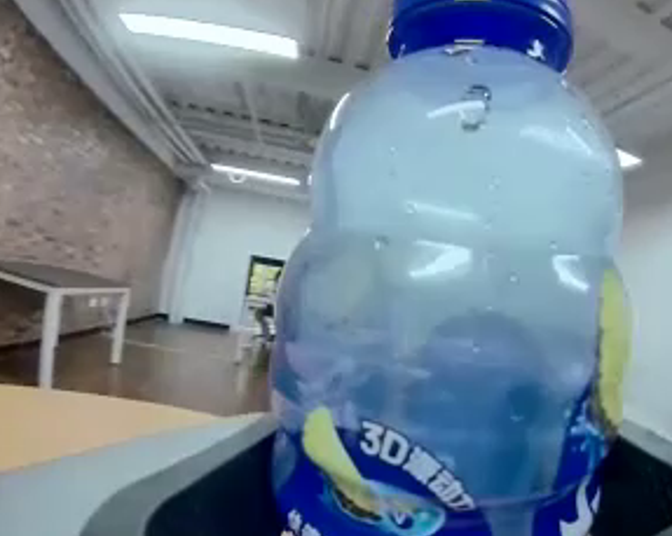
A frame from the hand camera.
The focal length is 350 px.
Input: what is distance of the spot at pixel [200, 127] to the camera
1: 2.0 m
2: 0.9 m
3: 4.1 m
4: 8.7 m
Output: 3
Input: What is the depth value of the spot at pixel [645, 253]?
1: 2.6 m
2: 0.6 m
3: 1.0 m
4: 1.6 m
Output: 1
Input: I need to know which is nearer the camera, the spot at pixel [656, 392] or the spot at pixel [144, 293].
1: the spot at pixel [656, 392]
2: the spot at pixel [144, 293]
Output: 1
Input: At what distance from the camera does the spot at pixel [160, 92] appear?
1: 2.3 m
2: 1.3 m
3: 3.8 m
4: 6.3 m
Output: 3
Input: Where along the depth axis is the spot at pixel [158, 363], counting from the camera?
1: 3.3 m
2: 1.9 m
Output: 1
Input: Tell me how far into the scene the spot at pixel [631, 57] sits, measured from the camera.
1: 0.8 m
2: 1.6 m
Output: 2
